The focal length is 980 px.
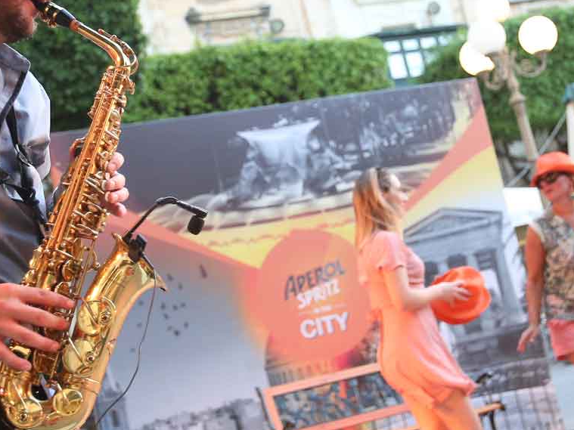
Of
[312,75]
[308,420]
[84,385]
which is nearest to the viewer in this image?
[84,385]

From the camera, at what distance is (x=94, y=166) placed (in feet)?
7.65

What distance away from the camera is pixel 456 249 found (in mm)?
8165

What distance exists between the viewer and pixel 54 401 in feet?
6.34

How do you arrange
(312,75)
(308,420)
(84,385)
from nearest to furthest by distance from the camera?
(84,385) → (308,420) → (312,75)

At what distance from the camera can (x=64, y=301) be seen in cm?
176

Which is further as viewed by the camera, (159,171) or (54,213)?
(159,171)

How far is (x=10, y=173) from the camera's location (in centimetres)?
214

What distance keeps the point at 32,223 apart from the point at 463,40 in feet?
76.5

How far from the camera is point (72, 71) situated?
59.6 ft

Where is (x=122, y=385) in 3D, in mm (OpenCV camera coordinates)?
(-1195, 1243, 7155)

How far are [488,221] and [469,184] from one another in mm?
351

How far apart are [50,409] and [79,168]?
62cm

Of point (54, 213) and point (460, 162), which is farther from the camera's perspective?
point (460, 162)

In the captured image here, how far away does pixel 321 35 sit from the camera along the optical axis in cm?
2557

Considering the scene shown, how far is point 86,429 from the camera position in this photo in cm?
1238

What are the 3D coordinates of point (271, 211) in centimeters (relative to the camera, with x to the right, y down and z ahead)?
(-12, -3, 774)

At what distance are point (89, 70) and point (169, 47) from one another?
669cm

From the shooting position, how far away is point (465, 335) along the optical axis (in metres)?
8.04

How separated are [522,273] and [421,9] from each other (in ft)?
63.8

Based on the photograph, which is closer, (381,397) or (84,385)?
(84,385)

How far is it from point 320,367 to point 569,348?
2.27m

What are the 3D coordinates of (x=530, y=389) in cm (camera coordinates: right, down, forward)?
(206, 148, 816)
